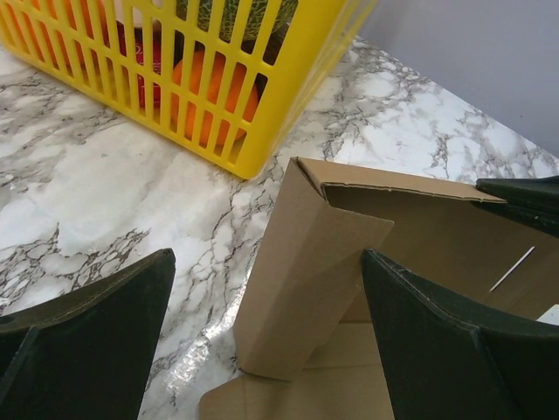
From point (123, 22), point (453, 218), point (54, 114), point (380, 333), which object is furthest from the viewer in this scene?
point (54, 114)

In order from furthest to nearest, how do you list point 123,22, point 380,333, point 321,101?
point 321,101, point 123,22, point 380,333

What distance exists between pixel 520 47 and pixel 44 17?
0.654m

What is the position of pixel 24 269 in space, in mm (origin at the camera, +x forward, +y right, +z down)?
(206, -157, 33)

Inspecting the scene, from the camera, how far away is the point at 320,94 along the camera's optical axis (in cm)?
44.6

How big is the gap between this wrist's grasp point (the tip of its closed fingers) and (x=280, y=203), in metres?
0.025

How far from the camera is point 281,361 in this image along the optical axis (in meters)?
0.195

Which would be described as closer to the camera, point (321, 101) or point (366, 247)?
point (366, 247)

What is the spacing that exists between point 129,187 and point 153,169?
27 millimetres

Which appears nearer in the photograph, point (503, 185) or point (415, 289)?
point (415, 289)

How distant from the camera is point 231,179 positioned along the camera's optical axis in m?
0.304

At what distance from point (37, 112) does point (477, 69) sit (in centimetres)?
65.7

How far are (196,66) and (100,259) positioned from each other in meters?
0.145

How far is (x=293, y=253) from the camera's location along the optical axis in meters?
0.144

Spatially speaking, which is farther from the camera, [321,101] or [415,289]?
[321,101]

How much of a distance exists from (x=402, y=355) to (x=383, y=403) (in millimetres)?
152

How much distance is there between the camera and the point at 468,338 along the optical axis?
0.216ft

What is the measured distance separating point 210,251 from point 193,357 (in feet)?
0.249

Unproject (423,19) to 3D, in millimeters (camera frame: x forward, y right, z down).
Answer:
(597, 249, -342)

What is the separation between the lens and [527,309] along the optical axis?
9.53 inches

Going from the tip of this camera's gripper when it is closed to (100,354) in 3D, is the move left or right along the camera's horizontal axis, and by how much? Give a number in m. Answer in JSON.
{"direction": "left", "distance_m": 0.042}

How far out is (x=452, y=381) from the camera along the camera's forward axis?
2.85 inches

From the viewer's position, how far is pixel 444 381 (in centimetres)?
7.6

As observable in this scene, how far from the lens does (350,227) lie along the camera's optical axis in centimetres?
13.1

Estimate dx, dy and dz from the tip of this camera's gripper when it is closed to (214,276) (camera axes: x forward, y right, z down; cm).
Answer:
(9.5, -4.2, 2.5)

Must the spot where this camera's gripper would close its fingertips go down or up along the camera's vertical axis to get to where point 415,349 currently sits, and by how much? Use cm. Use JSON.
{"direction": "down", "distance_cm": 1.8}

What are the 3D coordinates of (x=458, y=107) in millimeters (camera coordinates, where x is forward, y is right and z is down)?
(567, 296, -178)
